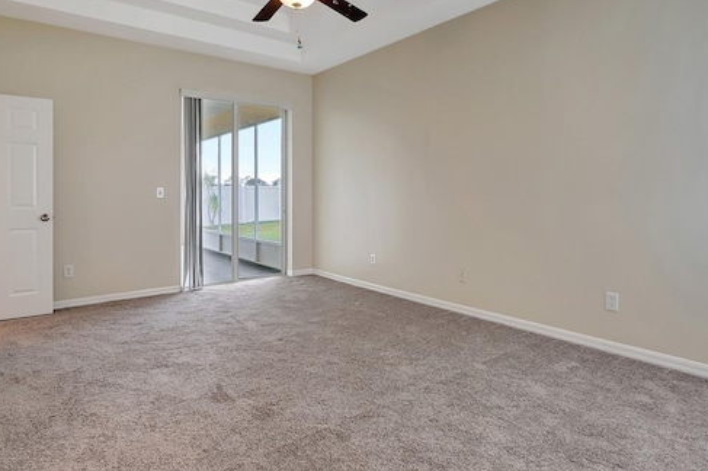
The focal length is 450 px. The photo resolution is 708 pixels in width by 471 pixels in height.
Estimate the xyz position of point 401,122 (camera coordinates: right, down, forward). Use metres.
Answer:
(0.55, -1.30, 5.10)

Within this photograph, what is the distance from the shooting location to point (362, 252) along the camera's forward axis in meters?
5.79

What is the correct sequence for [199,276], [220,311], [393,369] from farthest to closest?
[199,276], [220,311], [393,369]

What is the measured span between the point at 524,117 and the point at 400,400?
8.66 feet

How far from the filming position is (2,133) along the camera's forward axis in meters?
4.08

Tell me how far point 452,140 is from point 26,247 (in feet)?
14.0

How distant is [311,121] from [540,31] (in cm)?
356

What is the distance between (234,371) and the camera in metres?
3.04

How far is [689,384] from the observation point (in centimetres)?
286

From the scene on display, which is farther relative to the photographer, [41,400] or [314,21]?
[314,21]

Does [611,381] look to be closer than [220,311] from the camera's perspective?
Yes

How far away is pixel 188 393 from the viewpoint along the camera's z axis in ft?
8.91

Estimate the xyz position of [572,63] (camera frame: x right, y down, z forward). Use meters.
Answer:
(1.74, -1.38, 3.51)

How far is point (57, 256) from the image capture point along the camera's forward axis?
15.1ft

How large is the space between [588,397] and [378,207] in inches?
129

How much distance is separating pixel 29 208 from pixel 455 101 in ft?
14.0

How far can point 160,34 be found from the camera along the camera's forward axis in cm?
470

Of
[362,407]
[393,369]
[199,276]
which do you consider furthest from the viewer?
[199,276]

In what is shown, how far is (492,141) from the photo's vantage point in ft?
13.6

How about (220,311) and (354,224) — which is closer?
(220,311)

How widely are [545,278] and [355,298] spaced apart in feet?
6.90

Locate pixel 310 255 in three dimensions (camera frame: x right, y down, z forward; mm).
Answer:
(-639, 278, 6627)

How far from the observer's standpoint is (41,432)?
227cm
